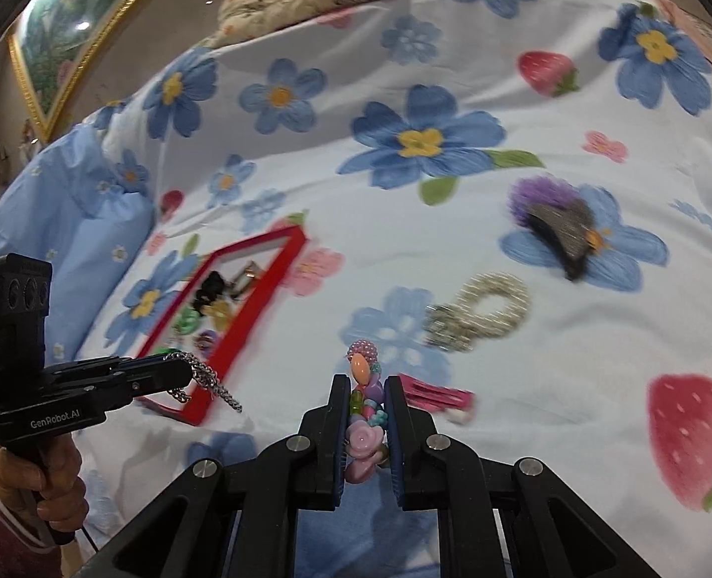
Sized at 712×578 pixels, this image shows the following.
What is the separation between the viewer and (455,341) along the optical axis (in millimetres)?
220

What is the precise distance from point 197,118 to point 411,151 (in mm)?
487

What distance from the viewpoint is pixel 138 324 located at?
476 millimetres

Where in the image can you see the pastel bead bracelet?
[365, 411]

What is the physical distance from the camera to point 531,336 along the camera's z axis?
19.5cm

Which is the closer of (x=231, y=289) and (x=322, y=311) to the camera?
(x=322, y=311)

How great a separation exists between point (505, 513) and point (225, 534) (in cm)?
7.3

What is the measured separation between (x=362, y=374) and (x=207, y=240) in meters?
0.570

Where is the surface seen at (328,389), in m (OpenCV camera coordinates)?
(-0.022, 0.079, 0.233)

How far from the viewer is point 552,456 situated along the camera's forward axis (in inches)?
5.02

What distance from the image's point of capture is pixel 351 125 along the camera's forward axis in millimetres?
524

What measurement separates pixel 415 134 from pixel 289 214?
0.257 metres

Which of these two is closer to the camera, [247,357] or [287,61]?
[247,357]

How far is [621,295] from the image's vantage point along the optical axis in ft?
0.577

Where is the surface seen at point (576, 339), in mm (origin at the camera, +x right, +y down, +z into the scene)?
(158, 34, 176)

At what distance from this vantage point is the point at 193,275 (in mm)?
502

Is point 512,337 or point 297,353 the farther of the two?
point 297,353

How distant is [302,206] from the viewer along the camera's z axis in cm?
48.1
